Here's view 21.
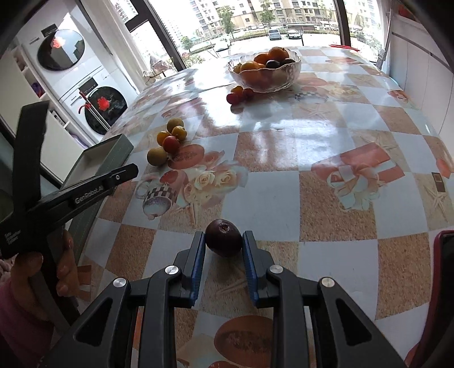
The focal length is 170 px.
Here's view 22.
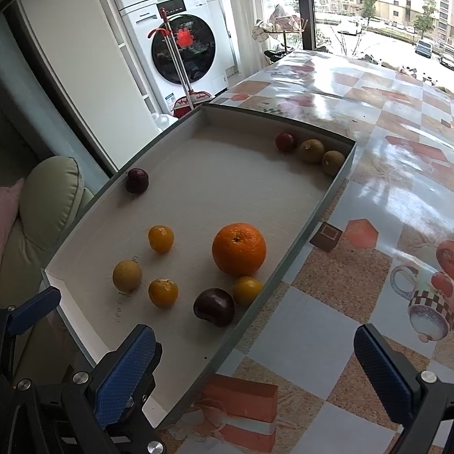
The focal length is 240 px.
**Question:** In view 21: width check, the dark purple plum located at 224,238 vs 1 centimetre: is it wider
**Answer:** Yes.

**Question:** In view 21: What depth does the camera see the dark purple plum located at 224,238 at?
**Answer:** ~11.2 centimetres.

